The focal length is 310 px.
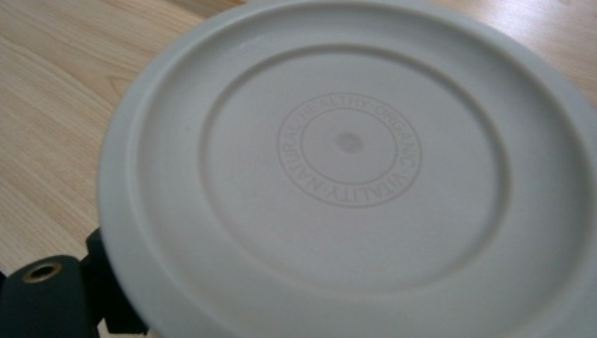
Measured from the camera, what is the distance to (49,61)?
0.195 meters

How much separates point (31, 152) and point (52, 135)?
0.041 ft

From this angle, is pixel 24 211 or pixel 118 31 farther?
pixel 118 31

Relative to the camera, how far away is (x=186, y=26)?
0.214m

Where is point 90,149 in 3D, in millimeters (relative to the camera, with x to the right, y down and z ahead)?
(-106, -10, 155)

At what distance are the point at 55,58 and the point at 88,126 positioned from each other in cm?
7.2

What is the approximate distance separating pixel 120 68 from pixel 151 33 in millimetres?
38

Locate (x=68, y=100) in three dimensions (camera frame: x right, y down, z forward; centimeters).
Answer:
(-13.2, -3.9, 17.5)

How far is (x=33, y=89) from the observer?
0.180m

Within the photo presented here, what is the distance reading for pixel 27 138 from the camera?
0.523ft

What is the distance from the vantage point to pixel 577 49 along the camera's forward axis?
0.641 ft

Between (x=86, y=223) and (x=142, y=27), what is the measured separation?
149 millimetres

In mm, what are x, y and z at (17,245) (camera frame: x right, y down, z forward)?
(-117, 32, 127)

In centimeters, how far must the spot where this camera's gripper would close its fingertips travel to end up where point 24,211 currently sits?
13.4

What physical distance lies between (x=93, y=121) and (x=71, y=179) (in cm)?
3.7

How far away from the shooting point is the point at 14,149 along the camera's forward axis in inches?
6.11

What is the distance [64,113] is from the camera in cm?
16.9

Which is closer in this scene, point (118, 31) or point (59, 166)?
point (59, 166)

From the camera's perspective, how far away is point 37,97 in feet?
0.578

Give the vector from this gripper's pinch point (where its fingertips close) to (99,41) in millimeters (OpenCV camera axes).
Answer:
(-144, -93, 94)

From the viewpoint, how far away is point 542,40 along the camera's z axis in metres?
0.201
